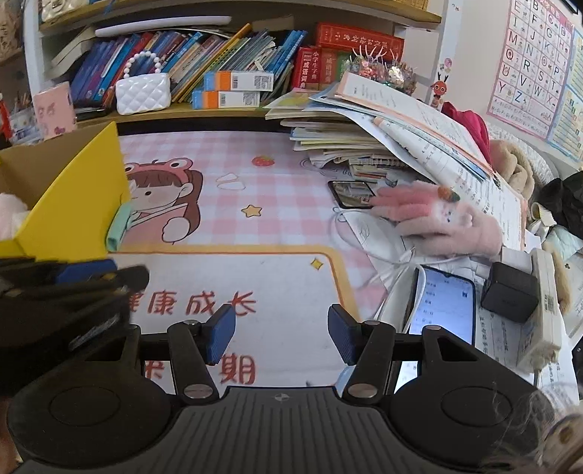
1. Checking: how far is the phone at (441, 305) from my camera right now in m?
The picture puts the phone at (441, 305) at a depth of 0.242 meters.
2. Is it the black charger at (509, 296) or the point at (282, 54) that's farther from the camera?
Ranking the black charger at (509, 296) and the point at (282, 54) by depth, the farther comes out as the point at (282, 54).
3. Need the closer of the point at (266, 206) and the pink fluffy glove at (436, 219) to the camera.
Looking at the point at (266, 206) and the pink fluffy glove at (436, 219), the camera sits closer to the pink fluffy glove at (436, 219).
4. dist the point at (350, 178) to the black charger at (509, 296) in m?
A string stretched from the point at (350, 178) to the black charger at (509, 296) would measure 0.296 meters.
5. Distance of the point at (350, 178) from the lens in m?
The estimated depth of the point at (350, 178) from the camera is 0.437 meters.
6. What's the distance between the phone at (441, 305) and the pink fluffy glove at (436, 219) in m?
The actual distance between the phone at (441, 305) and the pink fluffy glove at (436, 219) is close to 0.101 meters.
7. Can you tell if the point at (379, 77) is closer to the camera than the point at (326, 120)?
No
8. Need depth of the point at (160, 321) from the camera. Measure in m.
The point at (160, 321) appears at a camera distance of 0.221 meters.
